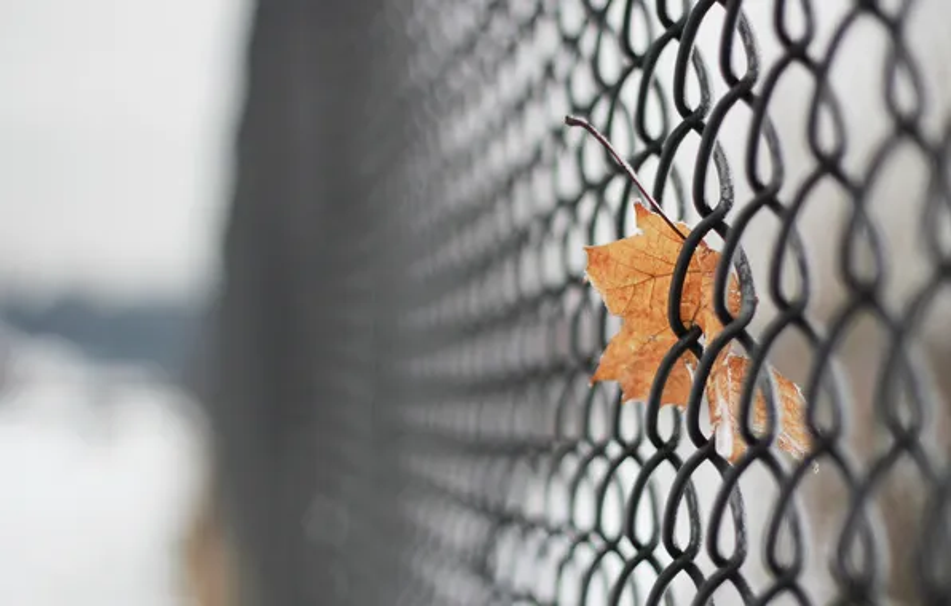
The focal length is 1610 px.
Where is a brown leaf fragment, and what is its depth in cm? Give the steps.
Pixel: (647, 305)
Edge pixels: (645, 399), (656, 216)
Apparent size = √((656 − 645)² + (399 − 216)²) = 183 px
Real size ≈ 6.8 cm
Depth = focal length × real size ÷ apparent size = 1610 × 6.8 ÷ 183 = 59.8 cm
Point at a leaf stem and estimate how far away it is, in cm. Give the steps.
Pixel: (624, 166)
Edge pixels: (575, 117), (685, 238)
Apparent size = √((685 − 575)² + (238 − 117)²) = 164 px
Real size ≈ 6.3 cm
Depth = focal length × real size ÷ apparent size = 1610 × 6.3 ÷ 164 = 61.8 cm
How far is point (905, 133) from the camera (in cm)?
44.7
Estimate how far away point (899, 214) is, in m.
0.574
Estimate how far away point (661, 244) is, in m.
0.591
